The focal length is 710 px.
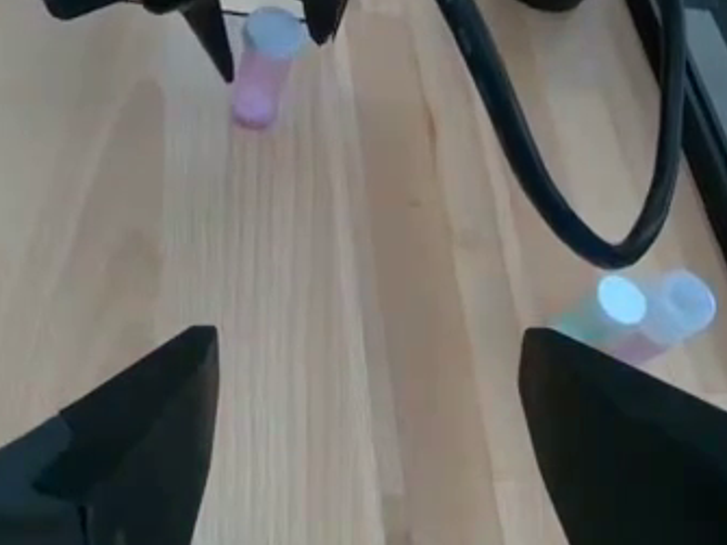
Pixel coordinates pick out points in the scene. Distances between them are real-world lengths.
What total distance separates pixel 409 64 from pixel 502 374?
8.69 inches

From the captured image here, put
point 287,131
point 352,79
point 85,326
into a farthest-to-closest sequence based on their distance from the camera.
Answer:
1. point 352,79
2. point 287,131
3. point 85,326

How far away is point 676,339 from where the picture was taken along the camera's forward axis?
1.257ft

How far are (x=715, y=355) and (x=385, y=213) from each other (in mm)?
217

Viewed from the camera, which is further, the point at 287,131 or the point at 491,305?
the point at 491,305

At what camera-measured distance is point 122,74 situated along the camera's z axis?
13.76 inches

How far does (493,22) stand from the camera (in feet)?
1.715

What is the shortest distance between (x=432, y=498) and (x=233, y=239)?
158 mm

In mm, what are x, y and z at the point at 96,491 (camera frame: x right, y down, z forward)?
(-24, 19, 60)

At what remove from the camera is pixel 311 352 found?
1.025 feet

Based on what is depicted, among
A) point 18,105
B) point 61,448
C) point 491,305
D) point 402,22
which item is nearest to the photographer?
point 61,448

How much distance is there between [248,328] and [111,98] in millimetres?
140

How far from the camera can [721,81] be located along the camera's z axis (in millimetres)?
2062

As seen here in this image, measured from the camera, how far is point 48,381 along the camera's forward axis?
0.894 ft

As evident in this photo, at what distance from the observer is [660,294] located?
0.371 metres

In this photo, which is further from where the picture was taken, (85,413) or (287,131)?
(287,131)

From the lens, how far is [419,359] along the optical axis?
379 mm

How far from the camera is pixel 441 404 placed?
371 millimetres

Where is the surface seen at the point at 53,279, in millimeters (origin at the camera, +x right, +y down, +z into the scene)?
(-134, 3, 291)

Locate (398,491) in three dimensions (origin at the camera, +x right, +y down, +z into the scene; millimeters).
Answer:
(16, 105, 343)

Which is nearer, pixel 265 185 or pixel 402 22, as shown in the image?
pixel 265 185

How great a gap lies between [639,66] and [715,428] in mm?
532

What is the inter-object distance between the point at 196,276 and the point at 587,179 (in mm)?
285
